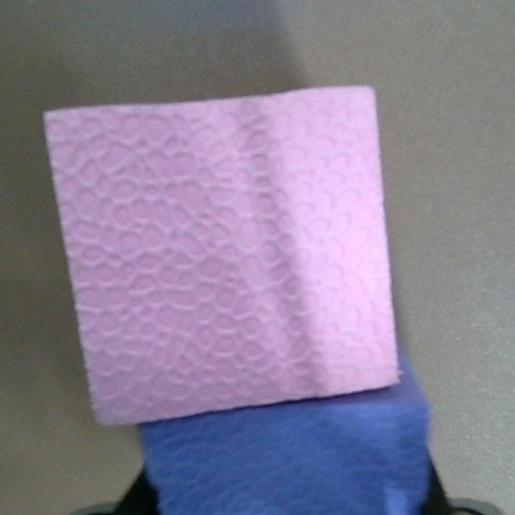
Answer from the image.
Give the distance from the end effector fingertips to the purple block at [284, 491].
5.2 centimetres
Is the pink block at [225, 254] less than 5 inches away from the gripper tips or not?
Yes
